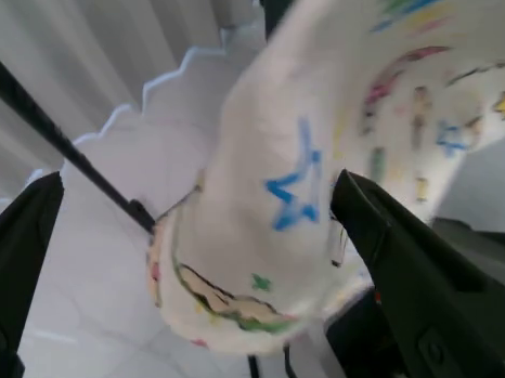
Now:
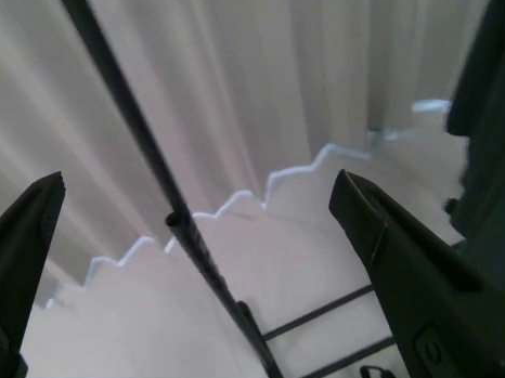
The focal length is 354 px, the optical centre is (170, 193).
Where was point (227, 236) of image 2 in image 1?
[113, 149]
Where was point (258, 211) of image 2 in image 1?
[138, 121]
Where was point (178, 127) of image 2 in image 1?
[35, 46]
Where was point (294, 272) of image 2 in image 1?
[175, 164]
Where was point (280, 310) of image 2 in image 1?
[166, 198]
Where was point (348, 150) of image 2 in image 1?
[207, 49]
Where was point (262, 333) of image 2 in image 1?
[155, 219]
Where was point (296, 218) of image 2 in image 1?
[171, 119]
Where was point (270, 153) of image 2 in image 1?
[136, 63]
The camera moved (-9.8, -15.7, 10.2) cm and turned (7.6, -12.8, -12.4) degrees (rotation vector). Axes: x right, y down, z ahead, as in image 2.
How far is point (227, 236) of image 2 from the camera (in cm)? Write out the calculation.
Same point in image 1: (113, 149)
Lens distortion: small
With the camera's turn undone = (113, 149) rotated by (-7.6, 12.8, 12.4) degrees = (198, 194)
Parallax in y = 194 - 236 = -42 px
Pixels from centre = 194 - 193 = 1 px
Depth = (focal length * move down - pixels from centre * move ahead) / parallax = (354 * (-15.7) - 1 * 10.2) / (-42) = (-5557.8 - 10.2) / (-42) = -5568 / (-42) = 132.6 cm
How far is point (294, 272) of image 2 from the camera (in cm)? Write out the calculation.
Same point in image 1: (175, 164)
Lens distortion: small
With the camera's turn undone = (175, 164) rotated by (-7.6, 12.8, 12.4) degrees = (256, 221)
Parallax in y = 221 - 272 = -51 px
Pixels from centre = 221 - 193 = 28 px
Depth = (focal length * move down - pixels from centre * move ahead) / parallax = (354 * (-15.7) - 28 * 10.2) / (-51) = (-5557.8 - 285.6) / (-51) = -5843.4 / (-51) = 114.6 cm
